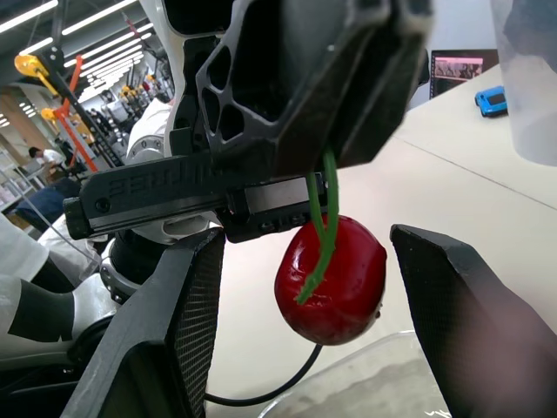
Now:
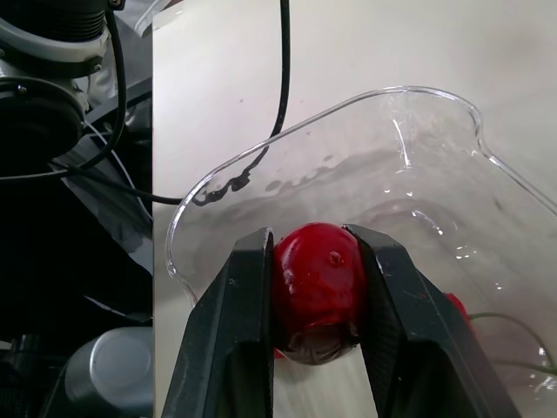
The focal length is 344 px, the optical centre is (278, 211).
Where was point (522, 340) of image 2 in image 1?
out of view
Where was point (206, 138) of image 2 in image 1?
[257, 333]
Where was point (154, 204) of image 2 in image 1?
[208, 400]
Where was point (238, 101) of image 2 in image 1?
hidden
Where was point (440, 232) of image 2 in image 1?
out of view
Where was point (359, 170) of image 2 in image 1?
[397, 381]
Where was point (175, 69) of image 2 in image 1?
[229, 260]
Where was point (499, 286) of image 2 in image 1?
out of view
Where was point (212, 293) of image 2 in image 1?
on the gripper
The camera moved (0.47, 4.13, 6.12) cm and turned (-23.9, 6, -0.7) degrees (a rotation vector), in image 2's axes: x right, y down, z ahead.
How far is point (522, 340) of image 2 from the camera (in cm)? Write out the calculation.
In image 1: out of view, so can't triangulate
Depth ≈ 15.1 cm
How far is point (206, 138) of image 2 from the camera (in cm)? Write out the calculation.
In image 1: (257, 333)
Lens distortion: small
With the camera's turn undone = (257, 333) rotated by (23.9, -6, 0.7) degrees = (222, 185)
Shift in y = 185 - 138 = 47 px
Pixels from centre = 185 - 211 = -26 px
Depth = (focal length × move down - pixels from centre × move ahead) / shift = (344 × 4.13 - (-26) × 6.12) / 47 = (1420.72 - (-159.12)) / 47 = 1579.84 / 47 = 33.6 cm
